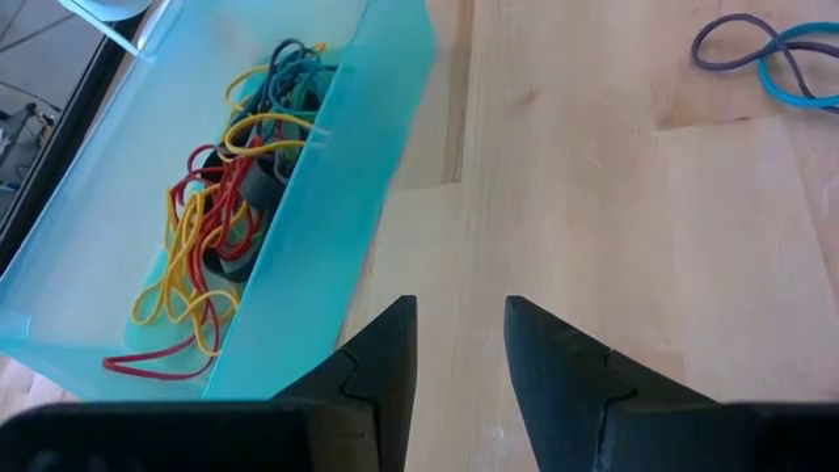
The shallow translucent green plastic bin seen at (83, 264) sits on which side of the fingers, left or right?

Left

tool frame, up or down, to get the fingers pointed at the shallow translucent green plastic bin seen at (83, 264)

Down

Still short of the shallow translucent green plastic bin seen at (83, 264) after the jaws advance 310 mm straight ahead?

No

